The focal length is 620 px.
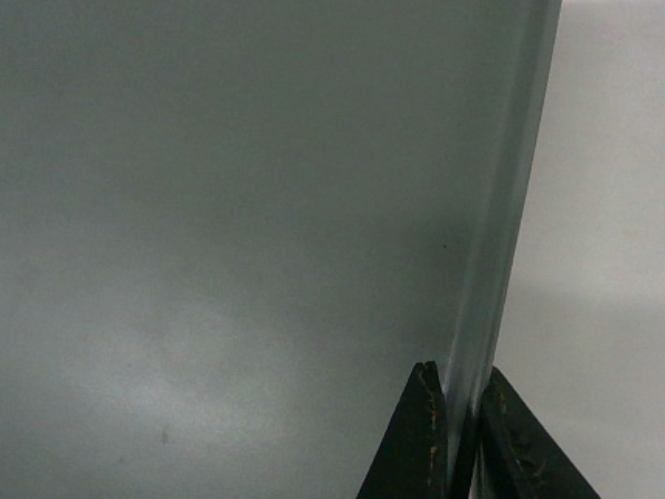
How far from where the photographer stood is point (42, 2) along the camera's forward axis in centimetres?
19.5

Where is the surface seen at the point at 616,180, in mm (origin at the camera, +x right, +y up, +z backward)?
(95, 23, -201)

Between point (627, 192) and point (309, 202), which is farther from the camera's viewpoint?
point (627, 192)

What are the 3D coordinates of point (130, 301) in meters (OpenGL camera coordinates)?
(-0.043, -0.011, -0.139)

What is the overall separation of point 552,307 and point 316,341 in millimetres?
103

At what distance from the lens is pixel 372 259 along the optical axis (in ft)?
0.392

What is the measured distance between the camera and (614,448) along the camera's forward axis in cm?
17.0

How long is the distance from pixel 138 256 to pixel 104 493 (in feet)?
0.161

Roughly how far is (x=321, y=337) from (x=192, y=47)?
8.6cm

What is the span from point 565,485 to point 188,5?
148 millimetres

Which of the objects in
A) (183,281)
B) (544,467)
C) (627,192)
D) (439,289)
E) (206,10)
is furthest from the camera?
(627,192)

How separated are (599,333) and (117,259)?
0.137 m

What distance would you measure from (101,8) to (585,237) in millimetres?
161

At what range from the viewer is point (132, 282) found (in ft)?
0.460

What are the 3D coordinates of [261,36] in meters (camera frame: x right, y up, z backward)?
(-0.017, 0.051, -0.152)

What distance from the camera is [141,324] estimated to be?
0.135m

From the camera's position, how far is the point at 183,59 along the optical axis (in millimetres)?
160

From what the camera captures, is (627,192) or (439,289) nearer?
(439,289)

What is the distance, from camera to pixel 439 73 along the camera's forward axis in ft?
0.421

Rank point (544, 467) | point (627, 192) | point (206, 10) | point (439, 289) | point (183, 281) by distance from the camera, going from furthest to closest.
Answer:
point (627, 192) → point (206, 10) → point (183, 281) → point (439, 289) → point (544, 467)

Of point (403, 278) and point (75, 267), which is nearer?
point (403, 278)

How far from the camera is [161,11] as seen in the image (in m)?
0.170

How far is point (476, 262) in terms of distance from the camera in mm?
109
